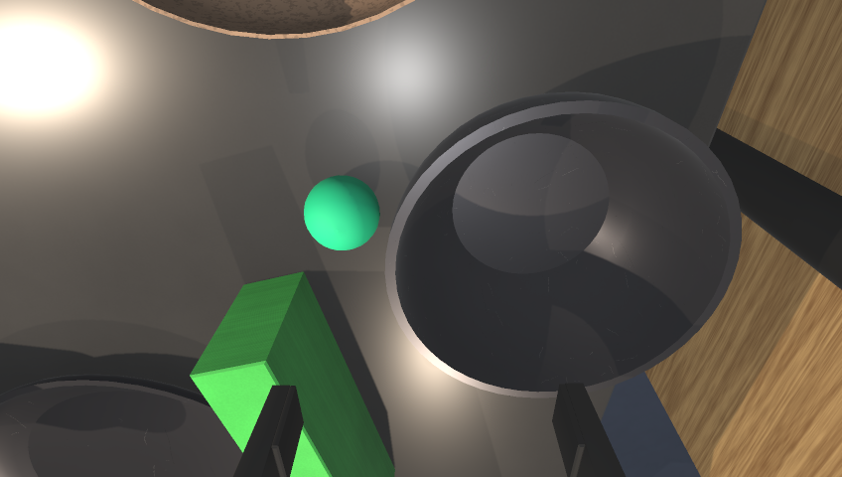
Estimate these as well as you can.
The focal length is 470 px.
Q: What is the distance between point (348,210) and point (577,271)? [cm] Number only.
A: 10.4
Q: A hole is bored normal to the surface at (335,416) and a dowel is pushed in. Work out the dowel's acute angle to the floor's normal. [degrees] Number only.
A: 90
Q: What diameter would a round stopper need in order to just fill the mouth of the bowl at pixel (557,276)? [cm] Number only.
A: 10.6
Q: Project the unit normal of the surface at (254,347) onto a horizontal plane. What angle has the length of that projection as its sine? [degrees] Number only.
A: 90
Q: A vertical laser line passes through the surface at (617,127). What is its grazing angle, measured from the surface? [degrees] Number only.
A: 29
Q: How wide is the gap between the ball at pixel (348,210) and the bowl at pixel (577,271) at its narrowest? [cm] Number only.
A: 1.2
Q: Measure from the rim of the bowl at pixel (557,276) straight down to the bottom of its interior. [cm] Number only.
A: 5.0
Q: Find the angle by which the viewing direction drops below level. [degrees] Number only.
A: 60
